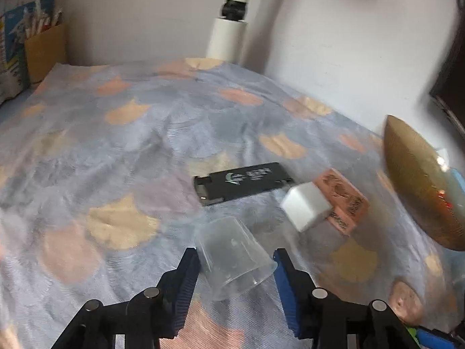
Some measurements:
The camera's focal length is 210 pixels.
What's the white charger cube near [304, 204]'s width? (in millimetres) 33 mm.
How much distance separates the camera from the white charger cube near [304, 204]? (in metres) 0.144 m.
